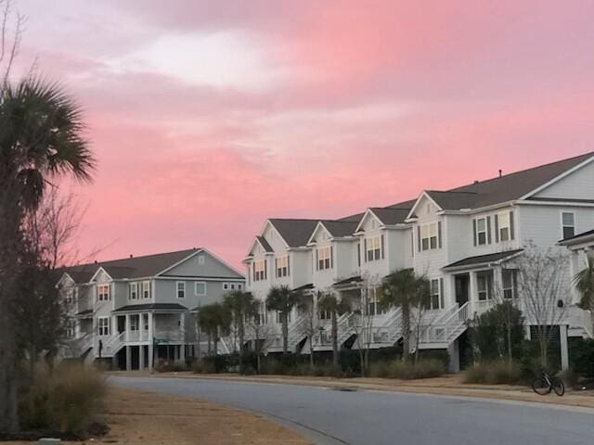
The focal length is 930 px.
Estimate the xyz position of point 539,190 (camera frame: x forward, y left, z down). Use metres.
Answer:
(45.84, -11.93, -1.57)

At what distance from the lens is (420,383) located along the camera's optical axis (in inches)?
1499

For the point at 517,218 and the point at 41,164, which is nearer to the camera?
the point at 41,164

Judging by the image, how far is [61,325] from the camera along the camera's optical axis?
58.3 feet

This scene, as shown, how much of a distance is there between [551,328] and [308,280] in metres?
26.7

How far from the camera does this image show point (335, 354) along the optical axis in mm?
48125

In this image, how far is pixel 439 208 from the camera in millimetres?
48875

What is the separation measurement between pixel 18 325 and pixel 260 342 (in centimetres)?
4263

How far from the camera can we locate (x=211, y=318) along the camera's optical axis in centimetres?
5944

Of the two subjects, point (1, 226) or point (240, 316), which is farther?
point (240, 316)

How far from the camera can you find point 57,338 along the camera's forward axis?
17984mm

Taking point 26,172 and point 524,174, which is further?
point 524,174

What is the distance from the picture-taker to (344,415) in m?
22.7

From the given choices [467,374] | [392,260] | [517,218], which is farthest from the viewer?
[392,260]

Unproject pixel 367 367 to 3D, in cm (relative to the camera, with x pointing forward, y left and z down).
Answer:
(4584, -345, 714)

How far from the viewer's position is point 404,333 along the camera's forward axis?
44062 mm

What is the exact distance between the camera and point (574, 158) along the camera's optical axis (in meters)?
48.4

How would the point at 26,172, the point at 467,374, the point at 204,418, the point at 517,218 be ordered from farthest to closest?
the point at 517,218 → the point at 467,374 → the point at 204,418 → the point at 26,172

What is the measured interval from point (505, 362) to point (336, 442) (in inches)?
792

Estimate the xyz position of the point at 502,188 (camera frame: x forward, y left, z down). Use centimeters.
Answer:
(4934, -1088, -179)

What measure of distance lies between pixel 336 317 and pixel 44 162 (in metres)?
33.5

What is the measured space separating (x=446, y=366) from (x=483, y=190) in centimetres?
1151

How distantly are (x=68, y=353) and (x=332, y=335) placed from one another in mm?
28827
